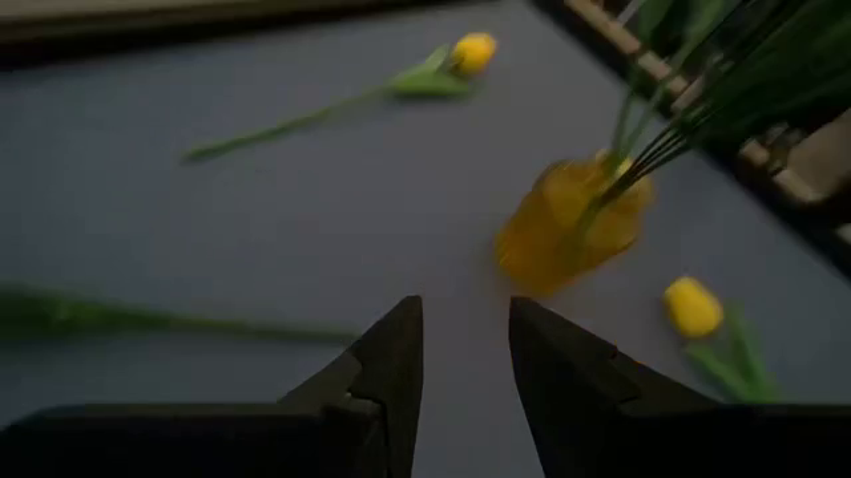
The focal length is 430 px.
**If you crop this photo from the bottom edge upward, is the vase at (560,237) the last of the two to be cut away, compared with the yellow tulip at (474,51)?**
no

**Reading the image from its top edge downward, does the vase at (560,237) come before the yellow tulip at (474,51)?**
no

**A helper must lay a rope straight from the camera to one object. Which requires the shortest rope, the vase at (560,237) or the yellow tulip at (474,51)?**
the vase

